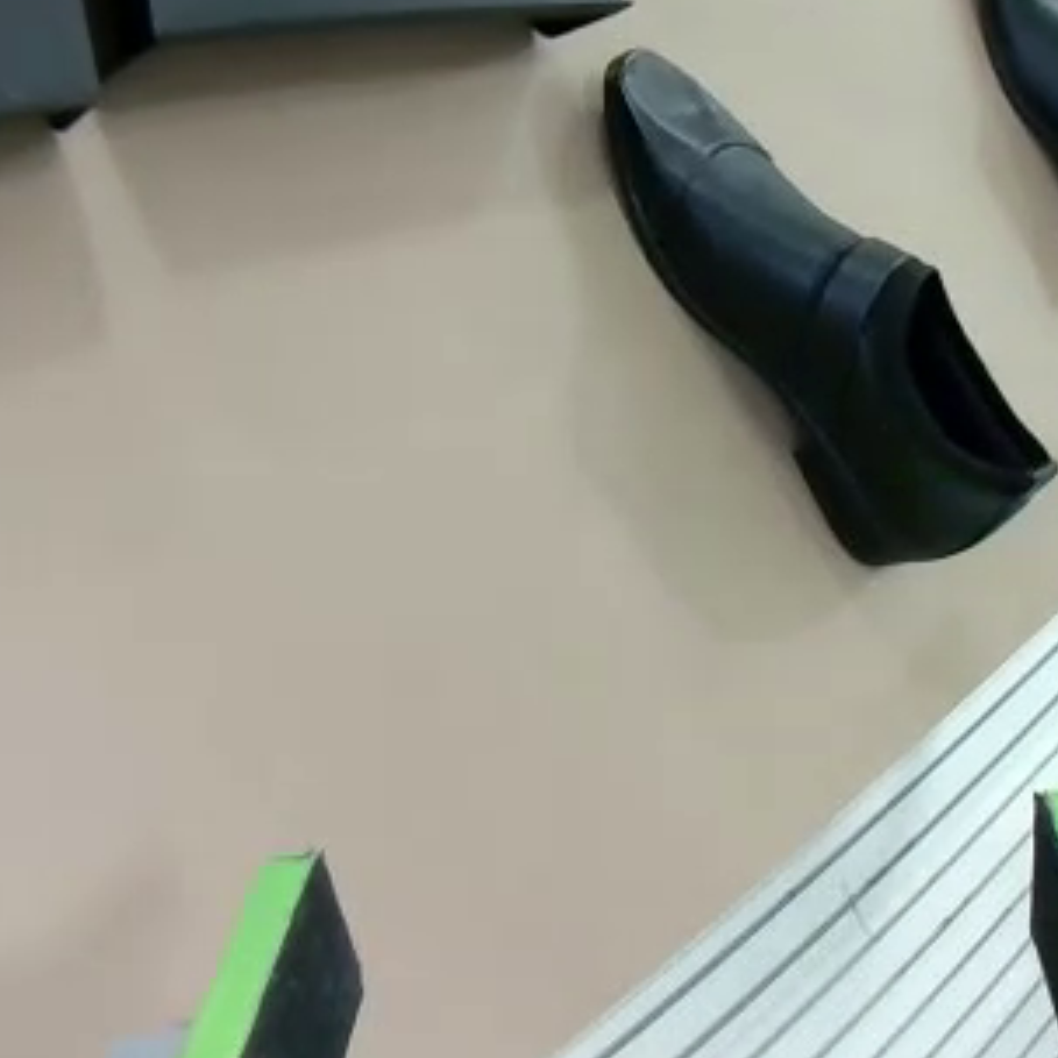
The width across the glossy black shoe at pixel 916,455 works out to three inches.
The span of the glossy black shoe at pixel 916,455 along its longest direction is eleven inches.
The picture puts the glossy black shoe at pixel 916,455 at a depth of twenty-one inches.
